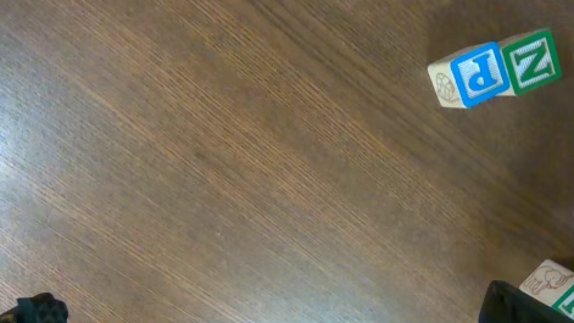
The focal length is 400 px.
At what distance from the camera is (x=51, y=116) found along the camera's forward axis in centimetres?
24.8

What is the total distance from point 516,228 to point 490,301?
0.233m

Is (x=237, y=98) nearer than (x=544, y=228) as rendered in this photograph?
Yes

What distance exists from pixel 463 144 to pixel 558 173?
73mm

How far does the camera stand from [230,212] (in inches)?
10.61

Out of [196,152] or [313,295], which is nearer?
[196,152]

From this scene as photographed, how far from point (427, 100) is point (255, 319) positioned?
195mm

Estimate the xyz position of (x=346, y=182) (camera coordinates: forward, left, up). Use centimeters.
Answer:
(27.4, -4.0, -1.4)

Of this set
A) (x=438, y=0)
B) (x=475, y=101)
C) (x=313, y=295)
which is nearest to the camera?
(x=475, y=101)

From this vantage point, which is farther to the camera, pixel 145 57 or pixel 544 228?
pixel 544 228

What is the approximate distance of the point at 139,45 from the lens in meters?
0.247

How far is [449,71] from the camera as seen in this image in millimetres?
240

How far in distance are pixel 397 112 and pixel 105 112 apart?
0.193 m

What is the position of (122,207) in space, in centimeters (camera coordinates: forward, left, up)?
(26.2, 11.2, -3.1)

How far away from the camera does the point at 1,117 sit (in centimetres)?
24.5

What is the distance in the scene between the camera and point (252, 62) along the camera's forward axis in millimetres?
256

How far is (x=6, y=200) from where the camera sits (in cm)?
25.3

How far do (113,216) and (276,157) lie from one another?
4.63 inches

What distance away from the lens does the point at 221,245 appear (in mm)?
272

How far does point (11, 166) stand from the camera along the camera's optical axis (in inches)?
9.85

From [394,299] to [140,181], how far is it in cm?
20.0

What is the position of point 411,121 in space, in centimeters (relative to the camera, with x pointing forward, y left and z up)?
(27.2, -8.3, 2.7)

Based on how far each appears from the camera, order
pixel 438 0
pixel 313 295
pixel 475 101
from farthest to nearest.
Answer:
pixel 313 295 → pixel 438 0 → pixel 475 101
